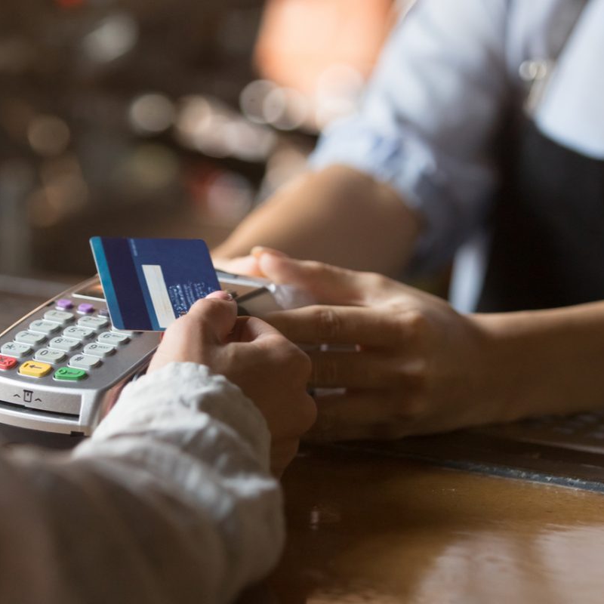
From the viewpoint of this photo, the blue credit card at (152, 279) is sixty-eight centimetres away.
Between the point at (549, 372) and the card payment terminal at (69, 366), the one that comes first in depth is the card payment terminal at (69, 366).
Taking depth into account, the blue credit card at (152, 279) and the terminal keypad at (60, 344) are five centimetres apart.
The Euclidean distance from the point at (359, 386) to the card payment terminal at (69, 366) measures sixteen centimetres.
